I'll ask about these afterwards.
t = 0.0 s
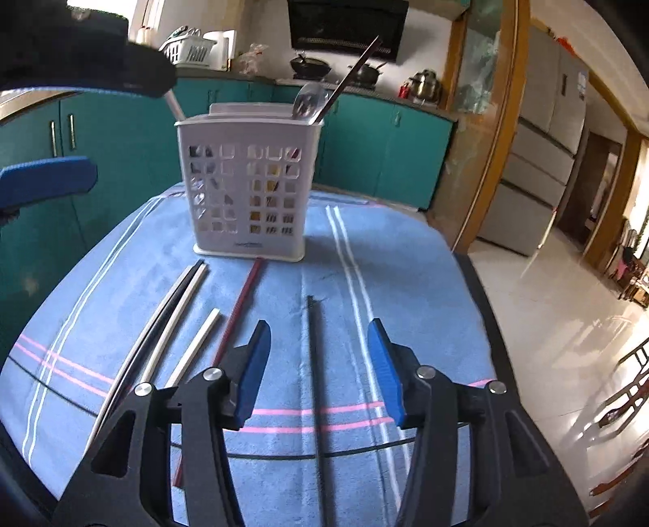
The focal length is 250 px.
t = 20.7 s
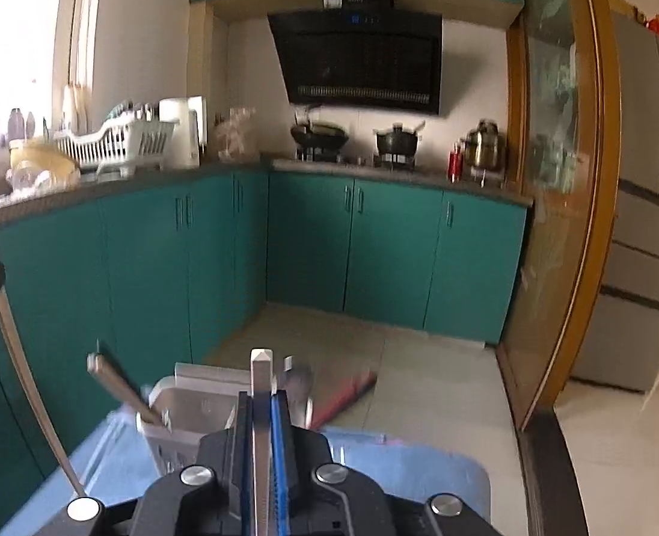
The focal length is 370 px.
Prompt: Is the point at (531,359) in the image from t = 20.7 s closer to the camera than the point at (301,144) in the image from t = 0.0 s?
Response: Nope

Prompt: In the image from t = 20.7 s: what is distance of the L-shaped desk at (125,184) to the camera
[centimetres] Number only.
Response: 84.1

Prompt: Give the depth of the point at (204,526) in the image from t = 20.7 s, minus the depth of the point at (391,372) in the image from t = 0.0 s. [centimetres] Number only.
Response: -2.0

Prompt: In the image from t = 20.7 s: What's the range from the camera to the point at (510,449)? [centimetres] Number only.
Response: 112.9

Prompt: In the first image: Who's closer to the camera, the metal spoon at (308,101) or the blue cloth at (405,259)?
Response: metal spoon

